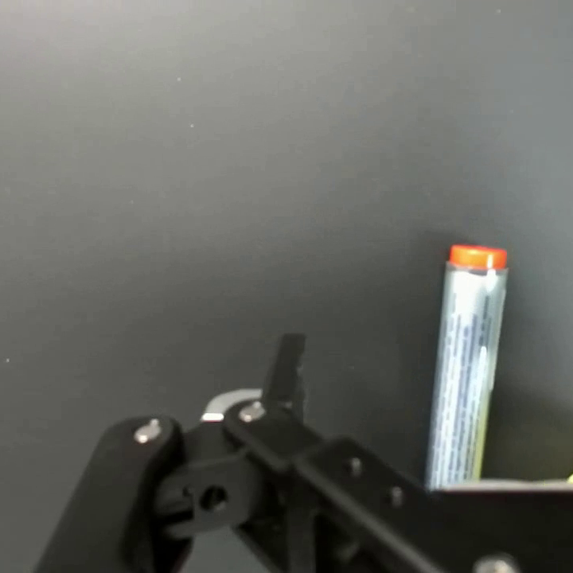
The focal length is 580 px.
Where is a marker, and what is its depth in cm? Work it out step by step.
Location: (476, 267)
Opposite edges: (436, 365), (494, 371)
Apparent span = √((494 − 436)² + (371 − 365)²) = 58 px
Actual span ≈ 1.8 cm
Depth = focal length × actual span ÷ apparent span = 580 × 1.8 ÷ 58 = 18.0 cm
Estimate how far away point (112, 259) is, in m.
0.19
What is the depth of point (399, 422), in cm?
20.0
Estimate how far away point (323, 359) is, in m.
0.20
